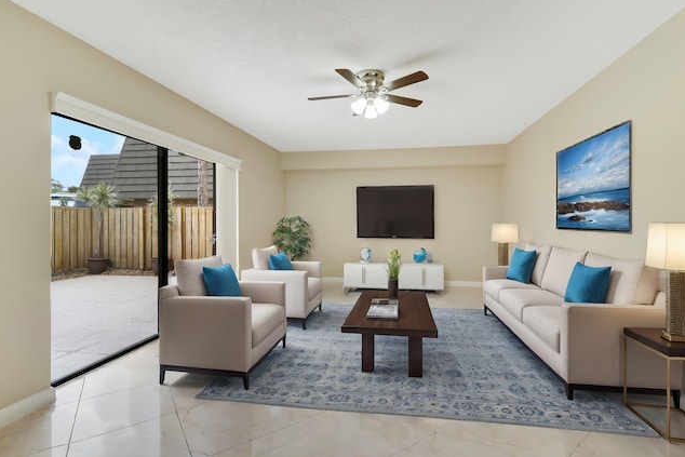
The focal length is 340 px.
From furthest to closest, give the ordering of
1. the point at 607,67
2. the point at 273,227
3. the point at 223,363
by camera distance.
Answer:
the point at 273,227 → the point at 607,67 → the point at 223,363

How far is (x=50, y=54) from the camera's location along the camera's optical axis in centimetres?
239

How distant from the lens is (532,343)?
9.60 ft

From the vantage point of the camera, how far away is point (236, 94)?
12.1 feet

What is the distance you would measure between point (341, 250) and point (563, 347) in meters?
4.75

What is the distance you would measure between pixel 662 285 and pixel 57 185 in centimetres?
469

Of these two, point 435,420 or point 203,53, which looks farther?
point 203,53

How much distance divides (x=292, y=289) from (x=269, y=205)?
8.23ft

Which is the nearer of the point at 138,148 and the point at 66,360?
the point at 66,360

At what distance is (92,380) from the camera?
8.80ft

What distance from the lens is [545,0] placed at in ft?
6.94

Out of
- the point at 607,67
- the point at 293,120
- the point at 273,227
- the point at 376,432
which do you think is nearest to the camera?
the point at 376,432

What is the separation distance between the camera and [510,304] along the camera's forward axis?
348cm

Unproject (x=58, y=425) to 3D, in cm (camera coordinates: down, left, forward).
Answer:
(120, 173, 210)

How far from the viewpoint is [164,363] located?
2.65 metres

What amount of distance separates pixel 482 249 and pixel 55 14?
251 inches

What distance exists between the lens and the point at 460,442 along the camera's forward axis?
6.33 feet

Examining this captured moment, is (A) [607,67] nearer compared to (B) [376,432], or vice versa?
(B) [376,432]

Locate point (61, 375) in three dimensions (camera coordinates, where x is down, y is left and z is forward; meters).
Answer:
(1.16, 2.22, 2.71)

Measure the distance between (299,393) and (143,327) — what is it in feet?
7.84

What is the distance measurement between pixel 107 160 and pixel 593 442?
427 centimetres

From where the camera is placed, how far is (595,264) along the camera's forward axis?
10.1 ft

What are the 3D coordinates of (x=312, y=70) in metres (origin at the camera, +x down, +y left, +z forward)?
(-1.43, 0.27, 3.12)
